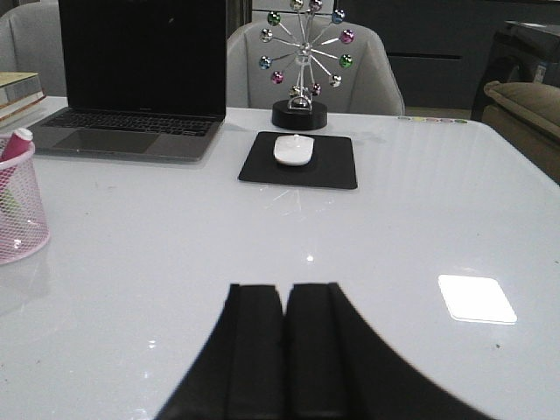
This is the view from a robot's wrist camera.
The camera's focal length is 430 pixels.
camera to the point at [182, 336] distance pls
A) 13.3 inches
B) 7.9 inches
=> A)
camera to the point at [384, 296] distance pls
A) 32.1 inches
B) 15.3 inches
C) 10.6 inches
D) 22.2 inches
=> B)
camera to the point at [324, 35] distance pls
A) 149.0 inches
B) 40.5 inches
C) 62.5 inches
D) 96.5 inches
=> B)
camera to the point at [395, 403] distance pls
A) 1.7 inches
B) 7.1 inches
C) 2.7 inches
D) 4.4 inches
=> C)
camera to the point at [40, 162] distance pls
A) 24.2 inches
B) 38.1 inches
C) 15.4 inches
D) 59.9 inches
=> A)
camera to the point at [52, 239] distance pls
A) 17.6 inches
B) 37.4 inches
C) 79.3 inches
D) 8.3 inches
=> A)
